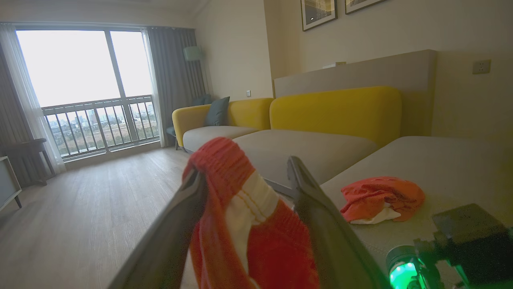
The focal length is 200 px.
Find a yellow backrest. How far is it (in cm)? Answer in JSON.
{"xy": [358, 111], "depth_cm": 136.9}
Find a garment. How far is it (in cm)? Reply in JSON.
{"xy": [373, 192], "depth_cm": 51.3}
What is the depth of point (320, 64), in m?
2.212
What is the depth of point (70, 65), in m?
2.862
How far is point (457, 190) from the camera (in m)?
0.547
